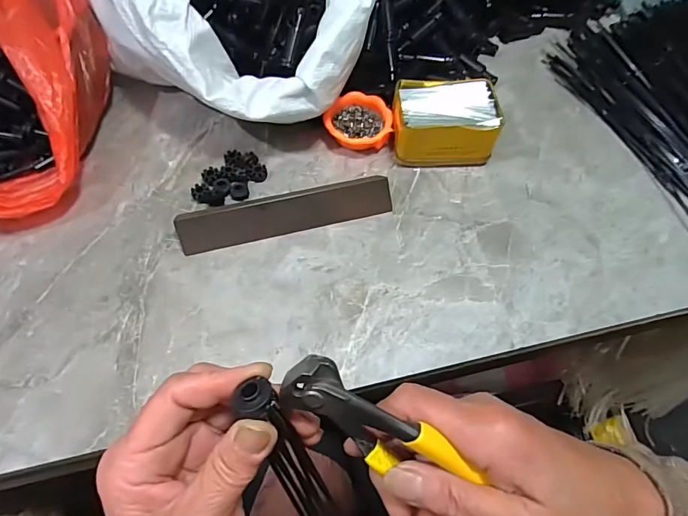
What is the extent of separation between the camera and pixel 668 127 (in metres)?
0.54

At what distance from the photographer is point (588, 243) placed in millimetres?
465

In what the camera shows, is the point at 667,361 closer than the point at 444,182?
No

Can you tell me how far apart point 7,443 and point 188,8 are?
0.41 m

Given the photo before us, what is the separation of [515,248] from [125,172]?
0.43 metres

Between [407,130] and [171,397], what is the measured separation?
36.3 cm

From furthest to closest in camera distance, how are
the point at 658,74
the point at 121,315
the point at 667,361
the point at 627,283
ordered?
the point at 667,361
the point at 658,74
the point at 627,283
the point at 121,315

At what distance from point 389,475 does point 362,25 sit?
1.325ft

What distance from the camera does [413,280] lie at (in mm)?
433

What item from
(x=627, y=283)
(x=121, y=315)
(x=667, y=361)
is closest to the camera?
(x=121, y=315)

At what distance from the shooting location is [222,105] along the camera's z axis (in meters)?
0.43

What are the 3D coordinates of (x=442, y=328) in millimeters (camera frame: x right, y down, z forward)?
(92, 66, 408)

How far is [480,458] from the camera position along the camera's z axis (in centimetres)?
20.1

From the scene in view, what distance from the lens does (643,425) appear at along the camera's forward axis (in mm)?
1022

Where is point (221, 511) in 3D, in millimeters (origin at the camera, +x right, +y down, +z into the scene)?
(-54, 113, 195)

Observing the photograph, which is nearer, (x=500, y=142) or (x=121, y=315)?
(x=121, y=315)

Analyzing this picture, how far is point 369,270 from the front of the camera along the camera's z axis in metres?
0.43

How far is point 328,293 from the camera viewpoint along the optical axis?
42.1 cm

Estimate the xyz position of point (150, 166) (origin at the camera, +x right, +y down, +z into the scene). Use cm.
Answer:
(-21.5, -10.2, 48.9)

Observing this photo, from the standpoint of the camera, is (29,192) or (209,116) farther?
(209,116)

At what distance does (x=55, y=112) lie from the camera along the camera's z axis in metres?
0.42

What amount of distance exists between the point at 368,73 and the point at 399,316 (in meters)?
0.32

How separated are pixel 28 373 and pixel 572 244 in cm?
52.6
